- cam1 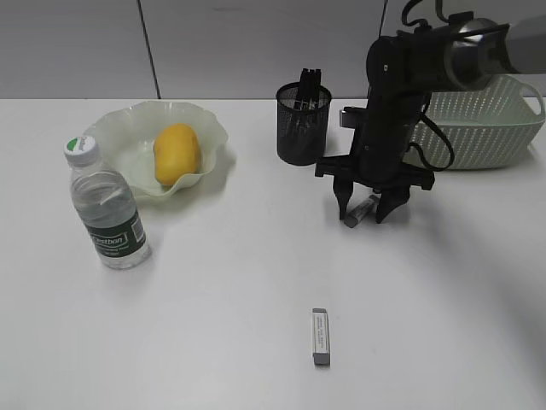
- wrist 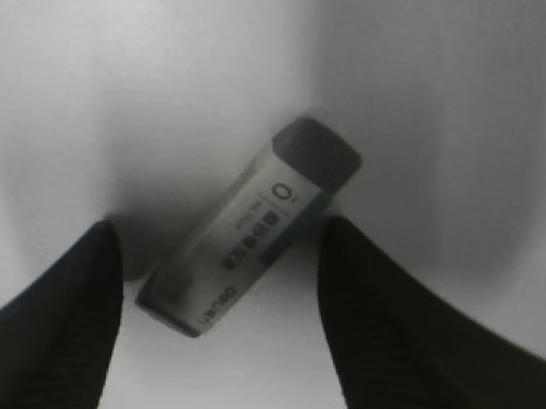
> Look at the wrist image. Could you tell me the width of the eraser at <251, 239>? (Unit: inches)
0.7 inches
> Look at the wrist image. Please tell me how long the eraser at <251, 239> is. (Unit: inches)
2.3 inches
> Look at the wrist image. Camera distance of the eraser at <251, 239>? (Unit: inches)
4.4 inches
